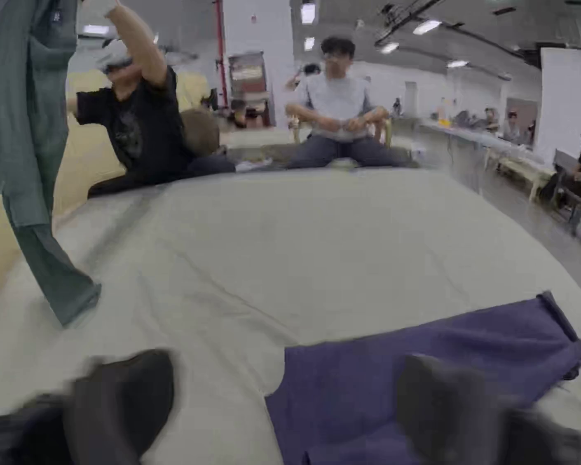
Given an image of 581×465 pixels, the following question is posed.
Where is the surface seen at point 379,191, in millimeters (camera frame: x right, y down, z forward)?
(290, -137, 728)

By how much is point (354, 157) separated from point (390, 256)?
899mm

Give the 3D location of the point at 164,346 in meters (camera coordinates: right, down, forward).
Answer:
(-0.183, 0.163, 0.279)

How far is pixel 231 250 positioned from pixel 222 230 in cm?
9.3

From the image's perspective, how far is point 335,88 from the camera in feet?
4.113

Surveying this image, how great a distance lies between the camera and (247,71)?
301.0cm

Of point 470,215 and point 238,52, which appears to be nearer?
point 470,215

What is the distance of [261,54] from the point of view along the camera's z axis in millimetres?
2862

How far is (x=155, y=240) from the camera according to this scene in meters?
0.536

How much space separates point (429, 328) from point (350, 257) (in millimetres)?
202

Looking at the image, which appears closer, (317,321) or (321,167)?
(317,321)

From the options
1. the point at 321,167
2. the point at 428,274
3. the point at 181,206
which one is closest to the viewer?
the point at 428,274

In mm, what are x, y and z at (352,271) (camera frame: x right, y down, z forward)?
(111, 69, 404)

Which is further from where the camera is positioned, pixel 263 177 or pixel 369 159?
pixel 369 159

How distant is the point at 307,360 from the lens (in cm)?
26.1

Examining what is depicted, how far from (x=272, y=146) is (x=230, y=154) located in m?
0.331

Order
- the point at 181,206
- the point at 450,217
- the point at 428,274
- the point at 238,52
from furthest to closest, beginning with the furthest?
the point at 238,52 > the point at 181,206 > the point at 450,217 > the point at 428,274

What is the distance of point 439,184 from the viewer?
2.607ft

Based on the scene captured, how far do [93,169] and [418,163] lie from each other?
8.019 feet

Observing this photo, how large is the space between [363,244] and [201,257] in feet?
1.106

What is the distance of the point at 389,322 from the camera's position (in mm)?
304

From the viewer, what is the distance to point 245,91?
124.83 inches

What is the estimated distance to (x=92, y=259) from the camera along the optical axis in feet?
1.602
